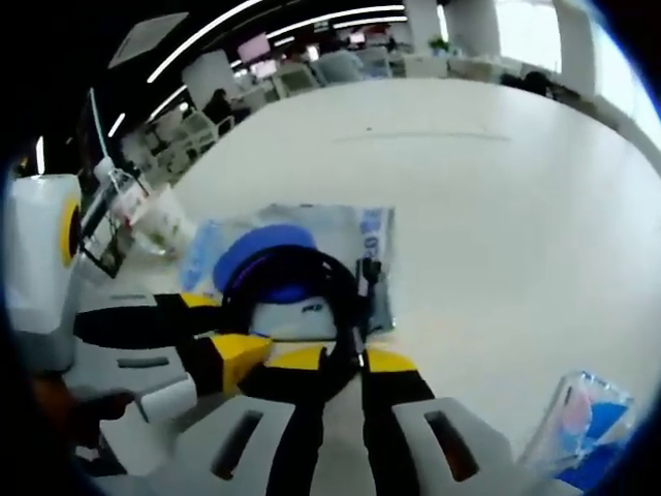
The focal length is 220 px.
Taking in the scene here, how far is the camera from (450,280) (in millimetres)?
139

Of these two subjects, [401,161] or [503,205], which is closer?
[503,205]

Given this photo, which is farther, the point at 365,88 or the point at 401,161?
the point at 365,88

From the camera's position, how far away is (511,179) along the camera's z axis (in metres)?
0.18

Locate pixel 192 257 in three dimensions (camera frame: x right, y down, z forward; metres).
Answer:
(-0.161, 0.006, 0.199)

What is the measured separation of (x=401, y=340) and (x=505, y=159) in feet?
0.86

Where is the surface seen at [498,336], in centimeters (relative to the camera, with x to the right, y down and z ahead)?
(10.0, 5.4, 10.5)

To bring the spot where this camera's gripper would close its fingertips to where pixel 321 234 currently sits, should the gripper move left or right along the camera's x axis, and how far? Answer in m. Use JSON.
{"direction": "left", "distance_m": 0.027}

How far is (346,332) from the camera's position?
0.12 metres

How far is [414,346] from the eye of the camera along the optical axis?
0.12 metres

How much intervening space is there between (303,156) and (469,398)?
339mm

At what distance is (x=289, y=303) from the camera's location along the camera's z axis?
0.15m

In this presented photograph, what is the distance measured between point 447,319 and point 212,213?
1.024 ft

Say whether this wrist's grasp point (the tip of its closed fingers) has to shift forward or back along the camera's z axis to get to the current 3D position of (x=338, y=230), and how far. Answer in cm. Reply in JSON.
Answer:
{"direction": "forward", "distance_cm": 4.7}

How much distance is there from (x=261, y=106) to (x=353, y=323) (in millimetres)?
3610

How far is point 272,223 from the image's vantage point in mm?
202

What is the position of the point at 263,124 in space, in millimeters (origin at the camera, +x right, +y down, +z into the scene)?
(-221, -365, 523)

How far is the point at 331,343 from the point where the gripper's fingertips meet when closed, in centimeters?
1.8

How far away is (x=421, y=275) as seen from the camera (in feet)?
0.48

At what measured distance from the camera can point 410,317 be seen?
131 mm

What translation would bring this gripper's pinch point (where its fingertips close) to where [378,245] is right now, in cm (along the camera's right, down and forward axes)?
(1.4, -6.0, 2.0)

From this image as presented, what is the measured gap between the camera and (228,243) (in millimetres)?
204

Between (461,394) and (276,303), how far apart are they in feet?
0.46

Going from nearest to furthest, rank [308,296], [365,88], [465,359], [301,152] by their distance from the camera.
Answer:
[465,359]
[308,296]
[301,152]
[365,88]

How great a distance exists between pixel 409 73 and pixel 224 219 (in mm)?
2956

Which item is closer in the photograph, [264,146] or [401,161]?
[401,161]

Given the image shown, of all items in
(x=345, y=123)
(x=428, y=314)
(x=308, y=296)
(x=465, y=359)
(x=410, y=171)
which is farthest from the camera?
(x=345, y=123)
